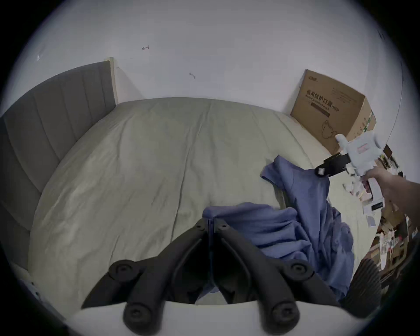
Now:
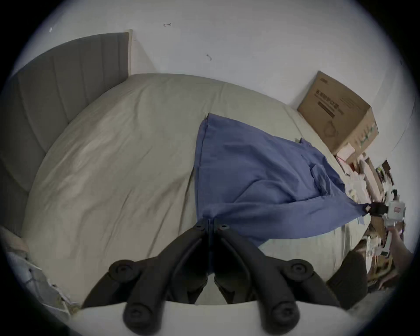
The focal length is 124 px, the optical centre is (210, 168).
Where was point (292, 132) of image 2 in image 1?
[287, 142]
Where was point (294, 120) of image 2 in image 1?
[288, 127]
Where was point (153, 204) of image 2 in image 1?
[140, 253]
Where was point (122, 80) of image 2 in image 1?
[109, 111]
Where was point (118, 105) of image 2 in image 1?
[103, 141]
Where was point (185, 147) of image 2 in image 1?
[168, 187]
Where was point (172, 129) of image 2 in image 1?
[155, 166]
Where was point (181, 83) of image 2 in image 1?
[166, 108]
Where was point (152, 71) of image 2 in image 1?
[138, 97]
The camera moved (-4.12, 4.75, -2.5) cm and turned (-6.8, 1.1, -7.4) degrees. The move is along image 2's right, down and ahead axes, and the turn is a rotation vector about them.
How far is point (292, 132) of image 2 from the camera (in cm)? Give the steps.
Same point in image 1: (287, 142)
Lens distortion: too large to triangulate
Depth by eye ≈ 51.5 cm
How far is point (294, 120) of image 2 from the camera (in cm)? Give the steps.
Same point in image 1: (288, 127)
Lens distortion: too large to triangulate
Depth by eye ≈ 66.2 cm
